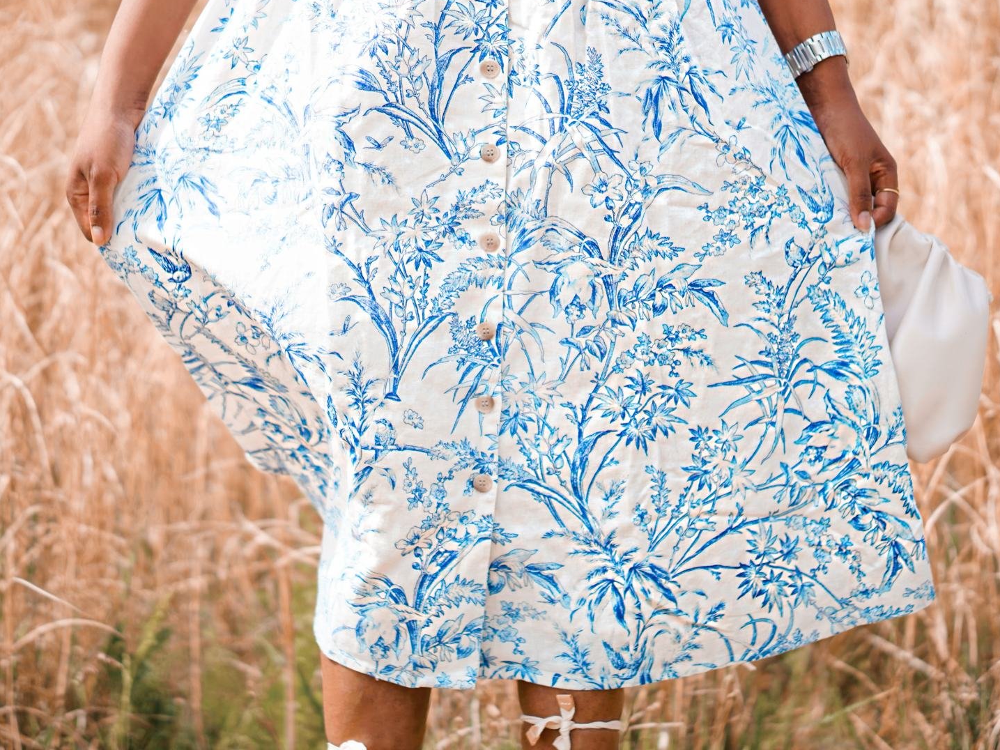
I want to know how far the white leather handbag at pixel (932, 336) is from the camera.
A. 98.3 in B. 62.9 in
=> B
